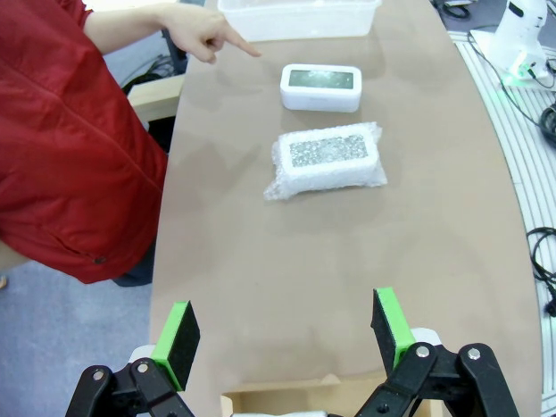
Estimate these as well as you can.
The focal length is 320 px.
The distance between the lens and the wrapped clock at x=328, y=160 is 45 centimeters.
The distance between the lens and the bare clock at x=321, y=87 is 51 centimeters.
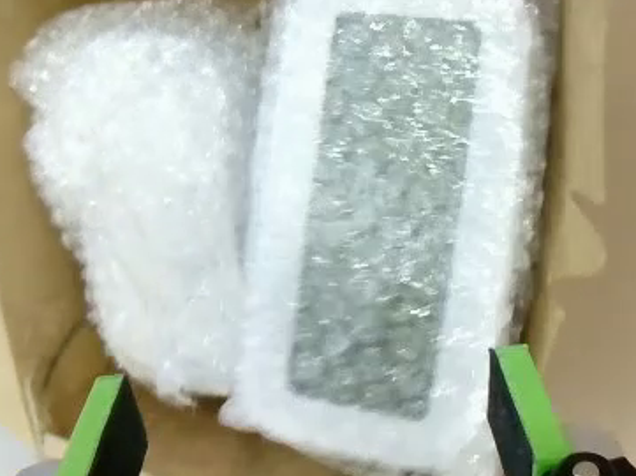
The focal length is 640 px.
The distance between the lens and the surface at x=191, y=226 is 20 centimeters.
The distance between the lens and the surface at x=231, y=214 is 20 centimeters.
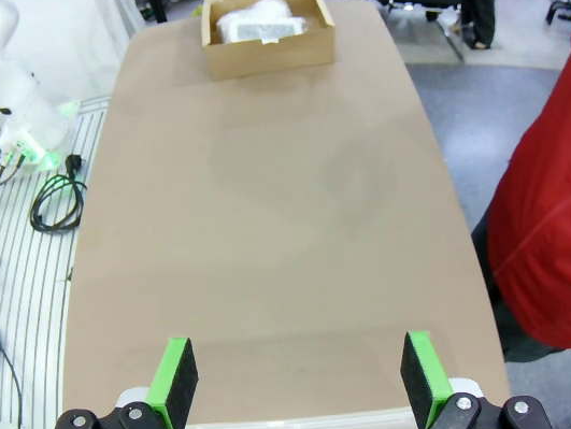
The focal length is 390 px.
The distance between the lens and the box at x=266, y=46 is 68 centimeters.
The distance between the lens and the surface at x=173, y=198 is 59 centimeters.
